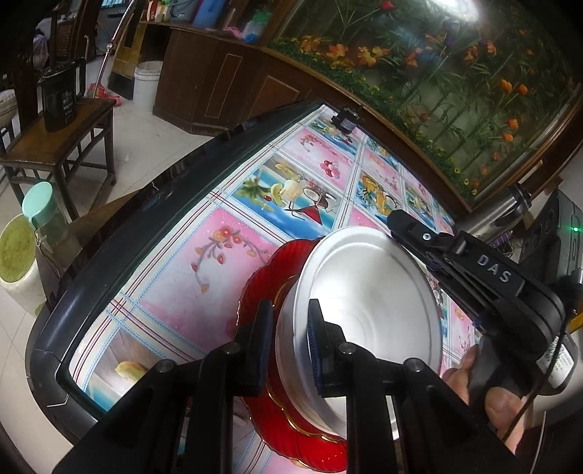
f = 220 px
Prompt: Let me know the depth of the surface at [226, 121]. Answer in centimeters.
Response: 130.7

Prompt: Answer this for the image: the white bowl located at [368, 303] closer to the camera than the red scalloped plate located at [269, 281]?
Response: Nope.

Prompt: What depth does the camera see the surface at [469, 192] at, in centimeters?
Response: 113.7

Prompt: Depth estimate for the surface at [314, 162], please. Answer in centimeters.
Response: 32.6

Prompt: Distance to the surface at [198, 136] exceeds distance to the surface at [374, 116] by how much, in centimeters?
Response: 22.2

Prompt: How much distance lies between the surface at [374, 116] and the white bowl located at [368, 303], point to point, in centimeters?
Response: 121.7

Prompt: Note to self: check how much farther the surface at [133, 135] is from the camera than the surface at [384, 241]. Answer in centimeters.
Response: 83.9

